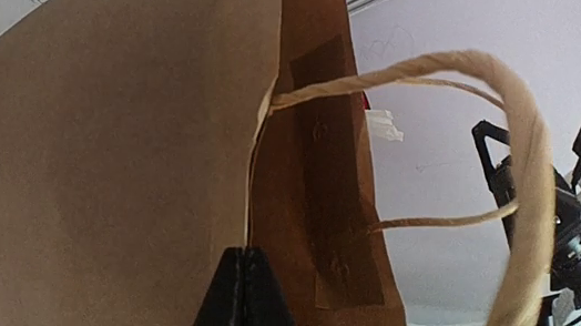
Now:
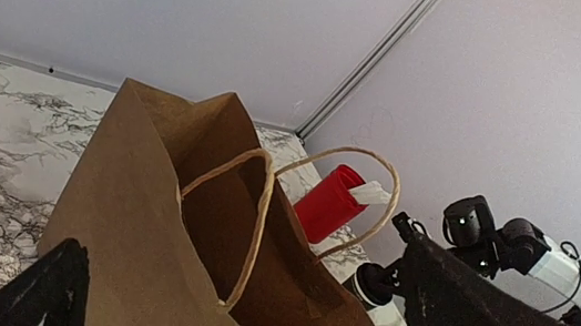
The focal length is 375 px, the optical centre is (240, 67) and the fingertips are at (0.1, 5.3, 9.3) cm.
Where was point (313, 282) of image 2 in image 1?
[344, 255]
